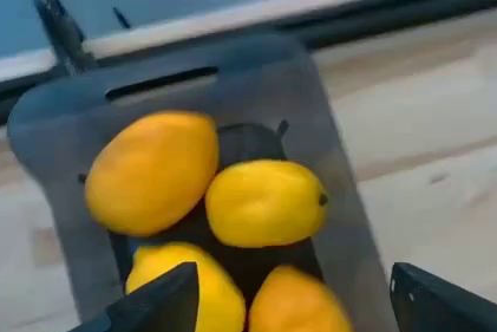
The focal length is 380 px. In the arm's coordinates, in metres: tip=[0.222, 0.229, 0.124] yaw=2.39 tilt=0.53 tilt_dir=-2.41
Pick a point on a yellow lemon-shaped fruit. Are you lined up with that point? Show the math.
Yellow lemon-shaped fruit: pixel (152, 170)
Where the gripper would land: (275, 284)
Offset right in the image ≈ -0.063 m
Offset up in the image ≈ 0.055 m
Image right, in the arm's axes = (cos(yaw), sin(yaw)) = (cos(2.39), sin(2.39)) = (-0.731, 0.683)
Image up, in the arm's axes = (-sin(yaw), cos(yaw)) = (-0.683, -0.731)
Move = offset right × image right + offset up × image up = -0.063 × (-0.731, 0.683) + 0.055 × (-0.683, -0.731) = (0.008, -0.083) m
New position = tip + move = (0.222, 0.229) + (0.008, -0.083) = (0.230, 0.146) m
Distance to move = √(0.008² + (-0.083)²) = 0.083 m
Lined up (within 0.02 m)? 0.083 ≥ 0.02, so no
